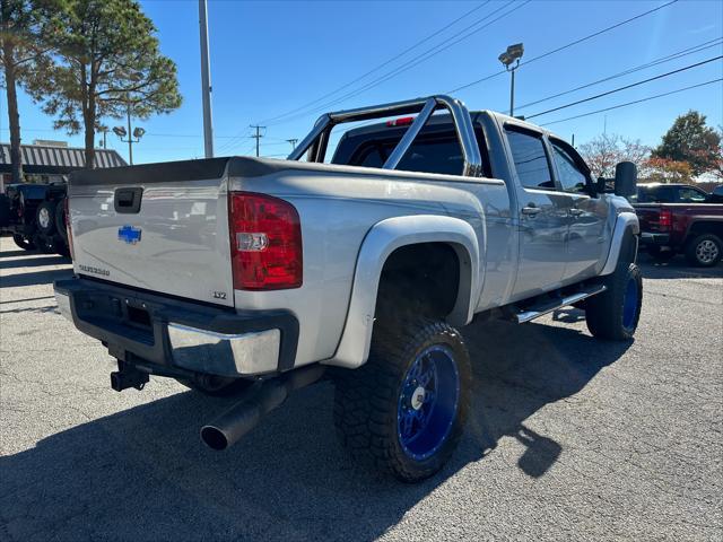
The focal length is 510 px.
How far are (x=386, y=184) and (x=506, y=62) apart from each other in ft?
107

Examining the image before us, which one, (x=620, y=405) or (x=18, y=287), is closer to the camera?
(x=620, y=405)

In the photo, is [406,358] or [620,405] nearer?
[406,358]

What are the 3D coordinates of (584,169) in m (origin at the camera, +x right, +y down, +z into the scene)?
(2.22, -1.00, 5.06)

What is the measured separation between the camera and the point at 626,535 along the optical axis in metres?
2.29

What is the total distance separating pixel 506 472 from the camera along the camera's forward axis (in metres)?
2.79

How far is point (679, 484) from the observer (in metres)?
2.70

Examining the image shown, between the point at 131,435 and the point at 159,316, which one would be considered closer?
the point at 159,316

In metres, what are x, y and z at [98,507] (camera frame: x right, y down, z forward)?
(-1.25, 1.13, 2.43)

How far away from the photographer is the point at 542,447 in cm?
307

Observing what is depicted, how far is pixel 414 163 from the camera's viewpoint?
407 cm

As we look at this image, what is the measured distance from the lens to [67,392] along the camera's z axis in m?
3.85

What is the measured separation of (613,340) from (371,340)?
387cm

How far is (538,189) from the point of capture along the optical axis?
12.8 feet

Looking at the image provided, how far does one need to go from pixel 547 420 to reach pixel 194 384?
231 centimetres

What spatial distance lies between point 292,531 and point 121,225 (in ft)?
5.54

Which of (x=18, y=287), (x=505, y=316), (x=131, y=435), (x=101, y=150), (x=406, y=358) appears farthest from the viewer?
(x=101, y=150)

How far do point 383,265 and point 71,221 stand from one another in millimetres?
1890

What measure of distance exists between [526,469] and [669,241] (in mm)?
10701

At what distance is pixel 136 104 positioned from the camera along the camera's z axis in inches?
901

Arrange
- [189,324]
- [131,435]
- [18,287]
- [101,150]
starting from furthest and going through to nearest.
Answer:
[101,150] > [18,287] > [131,435] > [189,324]

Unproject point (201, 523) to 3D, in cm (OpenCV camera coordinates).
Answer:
(-73, 116, 233)

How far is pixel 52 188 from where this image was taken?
38.5 ft
